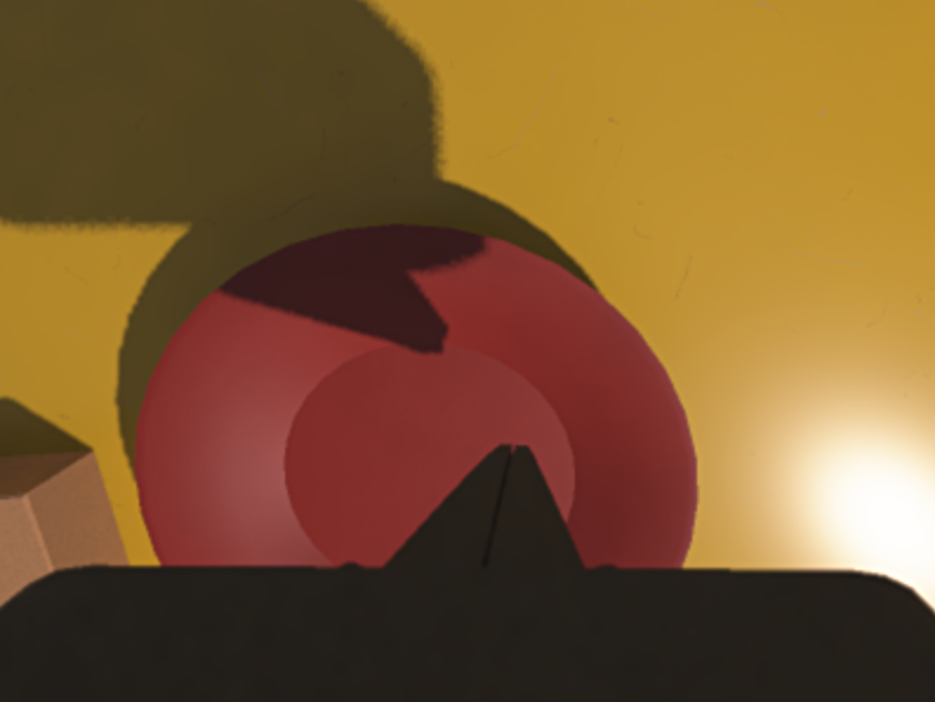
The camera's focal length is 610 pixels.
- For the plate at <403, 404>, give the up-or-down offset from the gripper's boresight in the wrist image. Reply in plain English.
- That's 0.2 cm up, gripper frame.
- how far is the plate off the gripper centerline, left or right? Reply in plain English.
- Roughly 3.5 cm to the left for the plate.
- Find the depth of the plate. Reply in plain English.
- About 18.0 cm from the camera.
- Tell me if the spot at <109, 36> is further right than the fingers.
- No.
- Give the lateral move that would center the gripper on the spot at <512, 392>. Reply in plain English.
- Probably 0.3 cm to the left.
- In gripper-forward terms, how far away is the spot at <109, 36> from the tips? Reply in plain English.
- Still 3.5 cm.
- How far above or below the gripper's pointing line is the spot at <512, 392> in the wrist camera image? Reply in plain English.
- Should be 0.6 cm up.
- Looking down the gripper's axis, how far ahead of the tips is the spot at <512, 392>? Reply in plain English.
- The spot at <512, 392> is 3.3 cm ahead.
